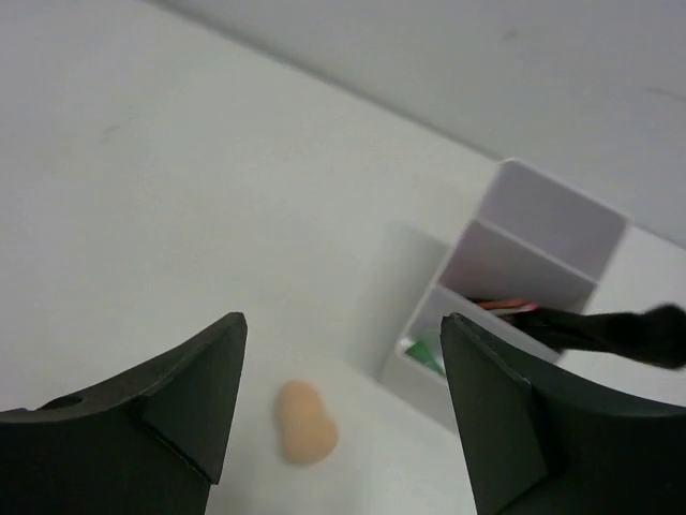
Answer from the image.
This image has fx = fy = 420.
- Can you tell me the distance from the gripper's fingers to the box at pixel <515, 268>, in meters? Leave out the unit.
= 0.192
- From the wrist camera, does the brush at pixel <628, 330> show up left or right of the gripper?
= right
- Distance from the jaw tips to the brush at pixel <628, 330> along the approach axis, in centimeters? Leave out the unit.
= 3.7
